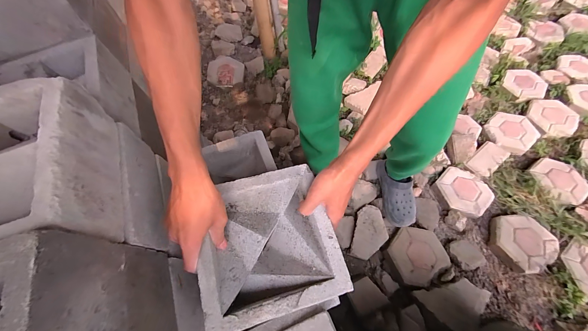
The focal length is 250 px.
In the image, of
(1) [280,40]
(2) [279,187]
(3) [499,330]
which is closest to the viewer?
(2) [279,187]

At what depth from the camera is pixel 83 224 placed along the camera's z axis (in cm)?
24.9

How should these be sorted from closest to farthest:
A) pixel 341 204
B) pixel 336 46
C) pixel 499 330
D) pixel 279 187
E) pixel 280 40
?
pixel 341 204 < pixel 279 187 < pixel 336 46 < pixel 499 330 < pixel 280 40

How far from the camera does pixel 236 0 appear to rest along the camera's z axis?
6.102 feet

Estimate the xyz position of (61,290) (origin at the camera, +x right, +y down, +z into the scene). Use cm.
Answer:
(-18.5, 10.0, 19.8)

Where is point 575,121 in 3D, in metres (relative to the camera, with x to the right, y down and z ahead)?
(1.261, -0.195, 1.111)

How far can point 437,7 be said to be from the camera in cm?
28.4

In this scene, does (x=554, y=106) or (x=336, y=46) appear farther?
(x=554, y=106)

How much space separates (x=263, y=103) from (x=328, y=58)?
2.622 ft

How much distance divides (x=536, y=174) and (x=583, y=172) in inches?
6.91

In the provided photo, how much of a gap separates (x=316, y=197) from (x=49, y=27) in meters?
0.544

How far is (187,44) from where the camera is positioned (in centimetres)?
31.1

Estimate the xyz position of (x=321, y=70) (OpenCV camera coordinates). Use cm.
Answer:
(6.2, -21.7, 56.6)

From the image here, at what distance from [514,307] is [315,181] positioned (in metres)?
0.946

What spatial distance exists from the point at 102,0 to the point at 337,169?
0.651m

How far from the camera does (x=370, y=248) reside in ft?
2.881

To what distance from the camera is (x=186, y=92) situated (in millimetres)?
310

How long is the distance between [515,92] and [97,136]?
1652mm

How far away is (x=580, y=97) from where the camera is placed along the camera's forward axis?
119.6 centimetres

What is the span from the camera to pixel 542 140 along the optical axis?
1118 mm

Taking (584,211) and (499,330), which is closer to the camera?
(499,330)

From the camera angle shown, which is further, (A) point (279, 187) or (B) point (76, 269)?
(A) point (279, 187)

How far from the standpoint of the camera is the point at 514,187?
1.006 meters
